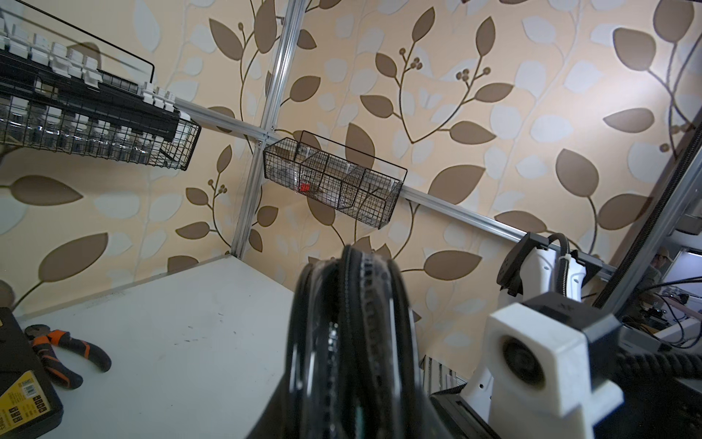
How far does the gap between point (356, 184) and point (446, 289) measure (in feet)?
1.245

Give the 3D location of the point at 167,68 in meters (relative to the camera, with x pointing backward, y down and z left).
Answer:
(-0.517, -0.299, 0.387)

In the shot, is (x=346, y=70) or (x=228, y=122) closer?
(x=228, y=122)

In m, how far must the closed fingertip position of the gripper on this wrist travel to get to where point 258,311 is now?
0.631

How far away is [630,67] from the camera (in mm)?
525

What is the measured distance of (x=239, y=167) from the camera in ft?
2.629

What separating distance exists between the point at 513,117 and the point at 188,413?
2.839 feet

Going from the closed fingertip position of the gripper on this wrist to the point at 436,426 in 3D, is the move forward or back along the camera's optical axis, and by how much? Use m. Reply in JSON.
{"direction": "back", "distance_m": 0.036}

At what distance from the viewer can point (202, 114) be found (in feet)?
1.986

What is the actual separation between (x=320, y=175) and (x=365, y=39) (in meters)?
0.392

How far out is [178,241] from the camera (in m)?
0.687

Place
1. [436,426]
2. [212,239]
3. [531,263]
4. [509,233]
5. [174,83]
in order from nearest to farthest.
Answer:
[436,426] < [531,263] < [174,83] < [509,233] < [212,239]

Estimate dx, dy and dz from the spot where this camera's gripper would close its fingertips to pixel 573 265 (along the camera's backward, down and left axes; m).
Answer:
(-0.257, 0.012, -0.321)

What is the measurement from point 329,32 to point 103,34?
21.16 inches

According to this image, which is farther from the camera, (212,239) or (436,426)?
(212,239)

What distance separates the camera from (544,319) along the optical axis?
12.9cm

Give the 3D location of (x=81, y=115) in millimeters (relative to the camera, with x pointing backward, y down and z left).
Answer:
(-314, -125, 345)

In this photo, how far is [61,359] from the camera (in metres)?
0.390

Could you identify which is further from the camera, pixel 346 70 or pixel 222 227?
pixel 222 227

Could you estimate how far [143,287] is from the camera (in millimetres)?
587

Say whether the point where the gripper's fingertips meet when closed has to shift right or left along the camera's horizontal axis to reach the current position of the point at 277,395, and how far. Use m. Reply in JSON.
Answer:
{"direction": "left", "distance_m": 0.019}

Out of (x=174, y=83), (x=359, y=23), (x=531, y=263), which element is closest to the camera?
(x=531, y=263)

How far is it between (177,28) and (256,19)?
0.231 metres

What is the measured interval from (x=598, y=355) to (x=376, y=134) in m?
0.669

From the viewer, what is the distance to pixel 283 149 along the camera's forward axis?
0.793m

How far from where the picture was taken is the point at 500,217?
62.8 cm

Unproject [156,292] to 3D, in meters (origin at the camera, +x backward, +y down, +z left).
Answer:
(-0.585, 0.165, 0.464)
